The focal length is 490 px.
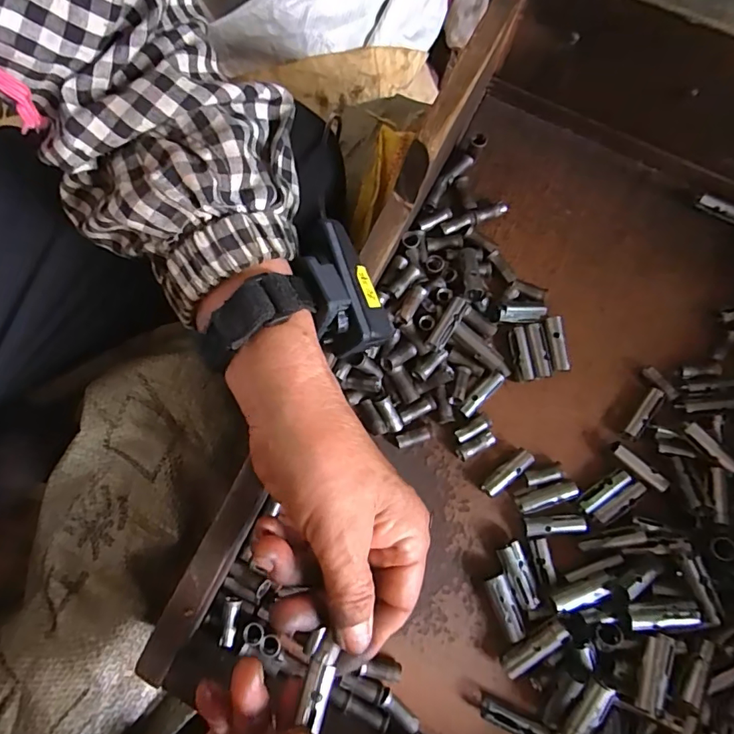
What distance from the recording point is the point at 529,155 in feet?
1.248

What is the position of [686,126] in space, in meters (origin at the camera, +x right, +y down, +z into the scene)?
(0.206, -0.157, 0.344)

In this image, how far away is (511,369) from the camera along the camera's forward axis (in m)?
0.339

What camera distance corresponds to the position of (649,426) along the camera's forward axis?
336 mm

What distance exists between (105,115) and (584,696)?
1.274ft

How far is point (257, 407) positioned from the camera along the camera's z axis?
0.236 m

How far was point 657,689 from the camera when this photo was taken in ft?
0.914

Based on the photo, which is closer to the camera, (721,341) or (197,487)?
(197,487)

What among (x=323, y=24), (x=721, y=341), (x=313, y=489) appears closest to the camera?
(x=313, y=489)

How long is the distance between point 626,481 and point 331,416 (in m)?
0.211

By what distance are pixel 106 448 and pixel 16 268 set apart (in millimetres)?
148

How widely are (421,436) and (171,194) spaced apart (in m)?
0.204

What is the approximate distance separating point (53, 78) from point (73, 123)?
2.5 centimetres

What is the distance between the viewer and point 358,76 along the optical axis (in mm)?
559

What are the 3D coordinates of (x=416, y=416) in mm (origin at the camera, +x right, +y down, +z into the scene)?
(30, 32, 326)

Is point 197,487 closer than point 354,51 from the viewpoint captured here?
Yes

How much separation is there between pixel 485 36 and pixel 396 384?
209mm

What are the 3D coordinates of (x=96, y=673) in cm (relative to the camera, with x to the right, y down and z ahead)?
(-15.6, 17.6, 27.0)

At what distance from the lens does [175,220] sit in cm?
23.2

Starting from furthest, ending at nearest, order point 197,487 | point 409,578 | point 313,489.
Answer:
point 197,487, point 409,578, point 313,489

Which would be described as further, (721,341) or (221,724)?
(721,341)

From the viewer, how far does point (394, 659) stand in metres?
0.300

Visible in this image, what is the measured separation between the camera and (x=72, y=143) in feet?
0.738
